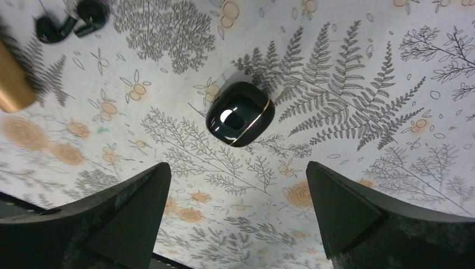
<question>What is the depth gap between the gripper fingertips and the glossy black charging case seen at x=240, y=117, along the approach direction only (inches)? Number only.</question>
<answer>1.8</answer>
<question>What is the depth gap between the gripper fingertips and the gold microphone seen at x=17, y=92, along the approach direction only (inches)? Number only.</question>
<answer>2.4</answer>
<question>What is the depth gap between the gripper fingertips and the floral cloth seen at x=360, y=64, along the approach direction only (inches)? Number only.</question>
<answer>2.9</answer>
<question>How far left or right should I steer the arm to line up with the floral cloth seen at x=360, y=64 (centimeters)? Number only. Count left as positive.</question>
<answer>-9.0</answer>
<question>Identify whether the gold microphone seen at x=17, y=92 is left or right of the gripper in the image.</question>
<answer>left</answer>
